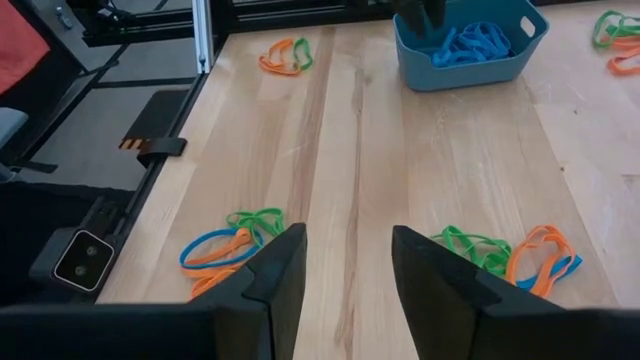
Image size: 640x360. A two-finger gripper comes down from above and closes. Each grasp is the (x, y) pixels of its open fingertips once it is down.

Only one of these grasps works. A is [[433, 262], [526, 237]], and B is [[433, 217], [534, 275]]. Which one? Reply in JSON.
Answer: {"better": "B", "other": "slips"}

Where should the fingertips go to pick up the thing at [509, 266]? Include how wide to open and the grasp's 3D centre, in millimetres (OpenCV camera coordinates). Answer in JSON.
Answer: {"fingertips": [[442, 217], [524, 287]], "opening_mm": 79, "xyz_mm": [128, 55, 260]}

